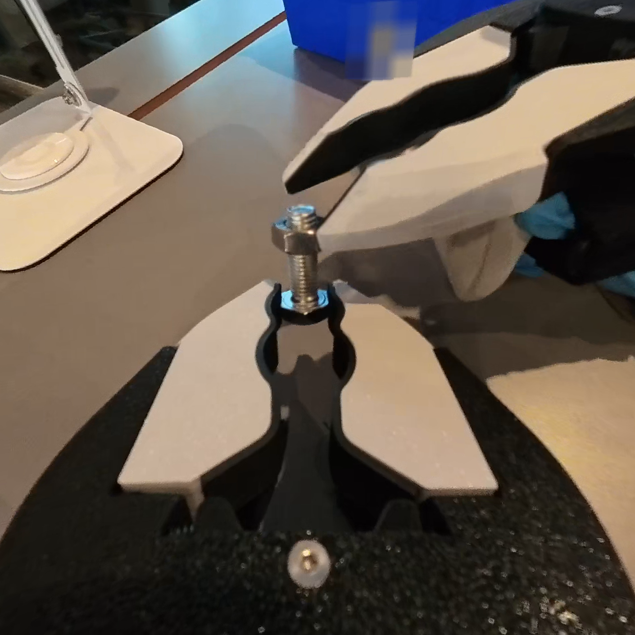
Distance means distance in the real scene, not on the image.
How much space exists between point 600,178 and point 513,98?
0.101 feet

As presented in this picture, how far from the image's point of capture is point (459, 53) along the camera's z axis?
12.4cm

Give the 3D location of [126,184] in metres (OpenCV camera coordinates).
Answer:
(-0.148, -0.103, 0.272)

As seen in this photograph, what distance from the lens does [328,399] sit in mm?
168

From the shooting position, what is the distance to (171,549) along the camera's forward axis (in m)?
0.051

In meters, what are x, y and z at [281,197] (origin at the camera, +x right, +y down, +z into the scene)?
(-0.026, -0.084, 0.250)

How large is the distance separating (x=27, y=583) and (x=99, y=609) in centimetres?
1.4

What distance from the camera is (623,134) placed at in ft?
0.265

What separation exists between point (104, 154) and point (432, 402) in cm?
33.8

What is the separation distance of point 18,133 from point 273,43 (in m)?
0.273

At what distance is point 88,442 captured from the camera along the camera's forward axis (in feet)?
0.225

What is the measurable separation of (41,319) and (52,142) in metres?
0.189

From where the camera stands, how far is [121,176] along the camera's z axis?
0.913 feet

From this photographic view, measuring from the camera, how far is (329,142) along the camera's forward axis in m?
0.117

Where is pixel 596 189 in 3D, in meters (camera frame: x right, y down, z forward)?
(0.072, -0.034, 0.097)

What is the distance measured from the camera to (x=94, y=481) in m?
0.062

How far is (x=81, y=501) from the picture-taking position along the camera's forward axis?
59mm
